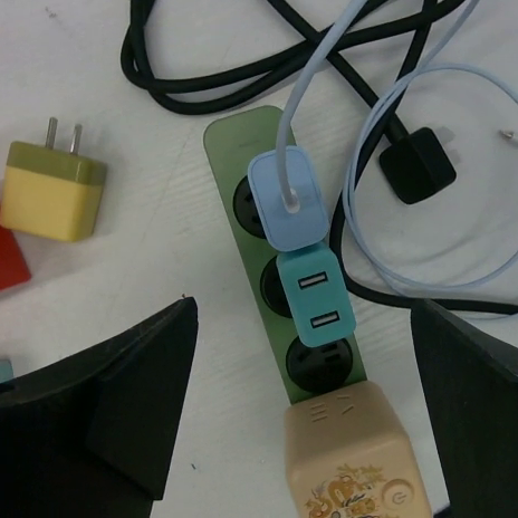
**If you cut the photo in half but wanted to keep the yellow plug at pixel (51, 193), which half would you throw away, left or right?**
right

**If the photo were mistakenly rotated 180 degrees and then flipped left-to-right, which side of centre would the yellow plug at pixel (51, 193) be on, right or left?**
left

